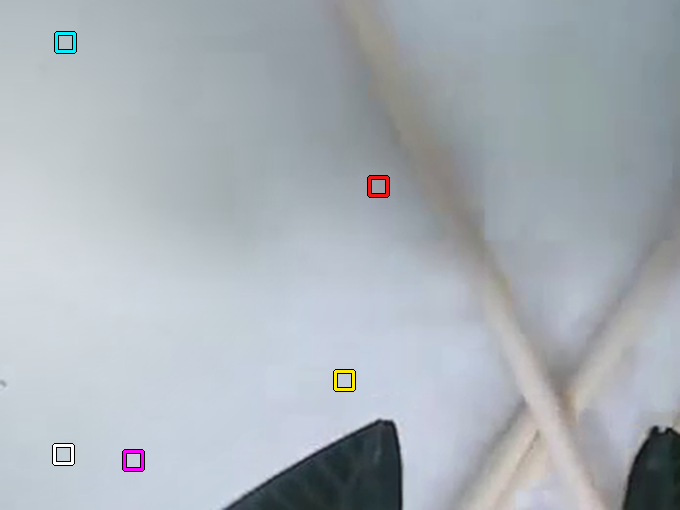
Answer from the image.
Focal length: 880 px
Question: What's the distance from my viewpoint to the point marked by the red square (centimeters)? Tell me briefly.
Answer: Estimated at 15.1 centimetres.

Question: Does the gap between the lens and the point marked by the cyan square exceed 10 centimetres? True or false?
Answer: True.

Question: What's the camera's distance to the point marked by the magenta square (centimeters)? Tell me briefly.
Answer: Estimated at 15.6 centimetres.

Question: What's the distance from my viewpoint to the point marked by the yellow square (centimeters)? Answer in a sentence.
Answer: It's 15.7 centimetres away.

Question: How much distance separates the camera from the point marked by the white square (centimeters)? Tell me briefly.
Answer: Around 15.5 centimetres.

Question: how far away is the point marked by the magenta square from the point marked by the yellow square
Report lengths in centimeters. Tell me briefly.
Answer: roughly 3.9 centimetres

